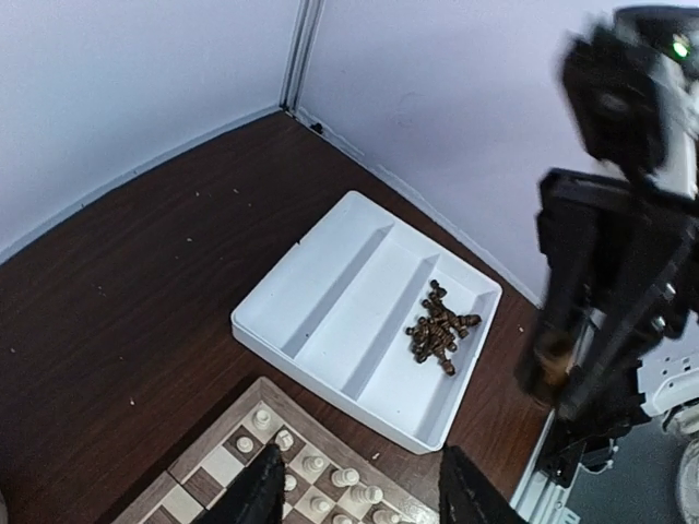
### With 200 mm more along my pointing direction, would I still be short of the white tray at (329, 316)?
Yes

### Camera frame question: should the TCP go up or down to point at the pale cream chessmen at (343, 477)?
Down.

### Tell me if the chessman is further right than the fingers.
Yes

### how far ahead of the gripper tips is the pale cream chessmen at (343, 477) along its axis
The pale cream chessmen at (343, 477): 149 mm.

### Suppose you drive the end effector forward by 600 mm. Would you still come up short of the chessman?
No

### left or right to line up w/ the pale cream chessmen at (343, 477)?
I'd say left.

### How far is the white tray laterally from where the fingertips are?
Probably 41 mm to the left.

